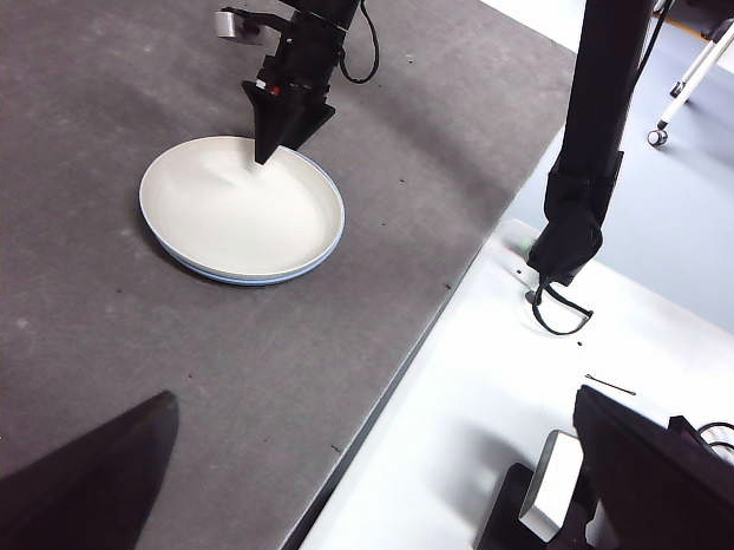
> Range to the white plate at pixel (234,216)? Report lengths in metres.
About 0.574 metres.
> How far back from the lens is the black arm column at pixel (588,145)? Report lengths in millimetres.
About 499 millimetres.
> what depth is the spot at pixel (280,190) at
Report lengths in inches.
About 24.0 inches.
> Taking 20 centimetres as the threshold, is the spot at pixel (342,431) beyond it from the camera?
Yes.
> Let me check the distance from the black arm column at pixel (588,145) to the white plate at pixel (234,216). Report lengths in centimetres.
About 36.1 centimetres.
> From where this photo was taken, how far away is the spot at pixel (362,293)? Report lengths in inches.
About 22.1 inches.
